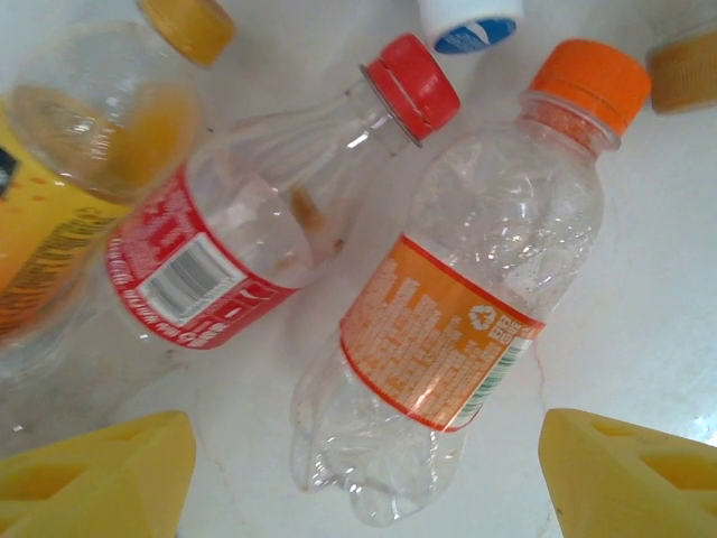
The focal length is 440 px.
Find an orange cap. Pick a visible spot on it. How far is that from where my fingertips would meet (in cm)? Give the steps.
Where the fingertips would meet: pixel (366, 432), depth ≈ 9.4 cm
Orange cap: pixel (588, 73), depth ≈ 11.4 cm
Forward = object depth - fingertip depth = 11.4 - 9.4 = 2.0 cm
Right of the fingertips ≈ 5.8 cm
Down from the fingertips ≈ -8.6 cm
Total distance = √(forward² + right² + down²) = √(2.0² + 5.8² + (-8.6)²) = 10.6 cm
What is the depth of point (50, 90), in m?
0.164
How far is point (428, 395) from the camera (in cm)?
11.9
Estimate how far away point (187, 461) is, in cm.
9.3
